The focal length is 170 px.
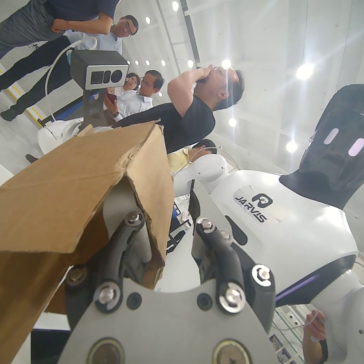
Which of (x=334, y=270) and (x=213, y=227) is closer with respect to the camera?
(x=213, y=227)

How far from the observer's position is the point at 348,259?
270 mm

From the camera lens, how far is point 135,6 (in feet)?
13.632

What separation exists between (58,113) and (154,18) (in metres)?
4.058

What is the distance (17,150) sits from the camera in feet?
4.929

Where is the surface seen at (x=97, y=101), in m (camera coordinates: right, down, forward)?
(-0.123, -0.117, 0.231)

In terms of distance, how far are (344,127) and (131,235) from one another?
44.7cm

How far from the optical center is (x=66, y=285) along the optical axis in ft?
0.206

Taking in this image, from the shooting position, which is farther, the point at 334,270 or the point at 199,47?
the point at 199,47

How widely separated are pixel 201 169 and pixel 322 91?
13.715ft

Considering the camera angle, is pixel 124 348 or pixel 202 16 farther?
pixel 202 16

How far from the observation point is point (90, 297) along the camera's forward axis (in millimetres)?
60

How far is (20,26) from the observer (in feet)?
3.132

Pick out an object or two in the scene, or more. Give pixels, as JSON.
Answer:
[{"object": "carton", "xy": [64, 192]}]

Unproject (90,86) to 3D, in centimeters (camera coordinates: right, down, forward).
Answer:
(-11.0, -11.6, 18.9)

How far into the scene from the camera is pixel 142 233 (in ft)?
0.286

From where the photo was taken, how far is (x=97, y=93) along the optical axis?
217 mm

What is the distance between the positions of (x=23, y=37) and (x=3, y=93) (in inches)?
54.32
